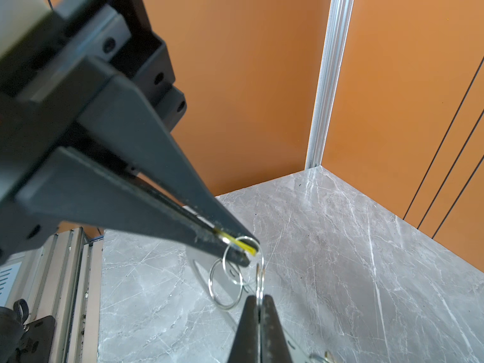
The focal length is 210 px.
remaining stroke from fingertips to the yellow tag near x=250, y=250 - 1.0 cm.
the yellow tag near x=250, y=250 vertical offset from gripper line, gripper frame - Up 2.1 cm.
